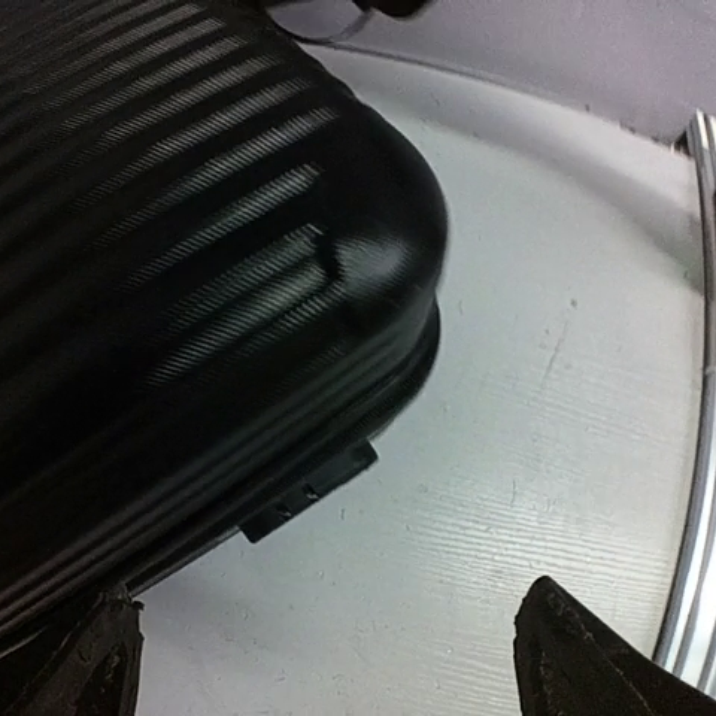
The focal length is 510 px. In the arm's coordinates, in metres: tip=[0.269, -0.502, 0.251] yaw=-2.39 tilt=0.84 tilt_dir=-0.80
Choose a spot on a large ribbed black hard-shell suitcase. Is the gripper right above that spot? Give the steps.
Large ribbed black hard-shell suitcase: pixel (155, 249)
Where the gripper would land: (339, 572)
Offset right in the picture ≈ -0.054 m
Offset up in the picture ≈ 0.098 m
Picture right, in the arm's axes = (cos(yaw), sin(yaw)) = (cos(-2.39), sin(-2.39)) = (-0.731, -0.683)
Picture up, in the arm's axes = (-sin(yaw), cos(yaw)) = (0.683, -0.731)
Move = offset right · picture right + offset up · picture up = -0.054 · (-0.731, -0.683) + 0.098 · (0.683, -0.731) = (0.106, -0.035) m
Target = tip + move = (0.269, -0.502) + (0.106, -0.035) = (0.375, -0.537) m
Distance to move = √(0.106² + (-0.035)²) = 0.112 m
Lined up (within 0.02 m)? 0.112 ≥ 0.02, so no
